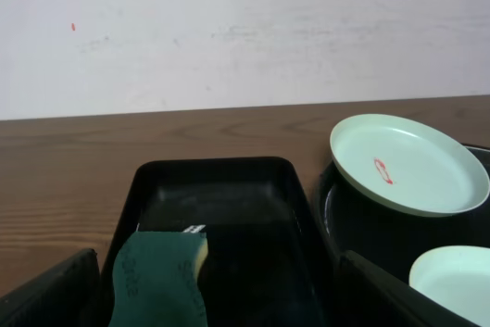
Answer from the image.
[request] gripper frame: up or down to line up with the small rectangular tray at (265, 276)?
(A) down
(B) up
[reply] A
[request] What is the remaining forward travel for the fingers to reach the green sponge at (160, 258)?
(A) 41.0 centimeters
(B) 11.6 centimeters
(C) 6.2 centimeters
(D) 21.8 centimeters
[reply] B
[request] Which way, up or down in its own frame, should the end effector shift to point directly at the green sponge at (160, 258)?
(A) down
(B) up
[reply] A
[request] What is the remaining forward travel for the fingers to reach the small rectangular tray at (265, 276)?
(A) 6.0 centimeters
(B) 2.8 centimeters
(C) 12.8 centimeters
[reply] C
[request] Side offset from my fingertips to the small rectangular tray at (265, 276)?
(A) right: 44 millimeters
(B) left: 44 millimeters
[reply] A
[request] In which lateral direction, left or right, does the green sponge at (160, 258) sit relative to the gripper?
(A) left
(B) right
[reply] A
